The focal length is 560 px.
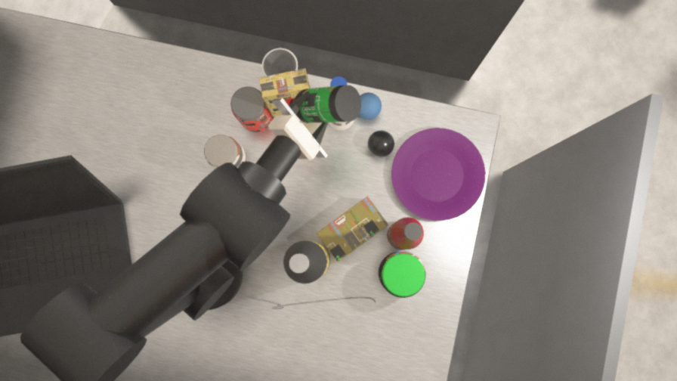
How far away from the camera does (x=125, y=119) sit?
122.6cm

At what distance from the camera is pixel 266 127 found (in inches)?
47.45

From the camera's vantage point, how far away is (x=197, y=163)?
1.212m

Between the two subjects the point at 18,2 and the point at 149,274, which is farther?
the point at 18,2

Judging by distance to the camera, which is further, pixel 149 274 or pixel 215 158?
pixel 215 158

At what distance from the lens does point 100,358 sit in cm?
71.0

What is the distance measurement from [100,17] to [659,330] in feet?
6.933

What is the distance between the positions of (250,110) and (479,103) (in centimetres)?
100.9

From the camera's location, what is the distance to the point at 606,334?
908mm

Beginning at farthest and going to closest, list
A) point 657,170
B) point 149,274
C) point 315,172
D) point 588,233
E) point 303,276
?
1. point 657,170
2. point 315,172
3. point 588,233
4. point 303,276
5. point 149,274

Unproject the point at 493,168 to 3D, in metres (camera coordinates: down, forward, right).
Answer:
(-0.073, 1.855, 0.507)

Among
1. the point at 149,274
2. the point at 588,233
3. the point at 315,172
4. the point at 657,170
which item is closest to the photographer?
the point at 149,274

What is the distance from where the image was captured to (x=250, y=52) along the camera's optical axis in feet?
6.285

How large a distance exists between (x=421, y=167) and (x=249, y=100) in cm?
38.2

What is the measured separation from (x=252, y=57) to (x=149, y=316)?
1.314 metres

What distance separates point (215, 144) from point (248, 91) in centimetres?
12.3

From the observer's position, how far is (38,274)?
3.878 ft

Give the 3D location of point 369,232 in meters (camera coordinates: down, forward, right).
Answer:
(0.083, 1.124, 0.061)

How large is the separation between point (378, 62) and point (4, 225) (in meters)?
1.210

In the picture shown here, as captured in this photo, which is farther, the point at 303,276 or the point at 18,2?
the point at 18,2

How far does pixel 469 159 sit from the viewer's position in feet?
3.897

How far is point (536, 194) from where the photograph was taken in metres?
1.436

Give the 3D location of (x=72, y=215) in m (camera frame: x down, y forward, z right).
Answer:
(0.053, 1.194, -0.561)
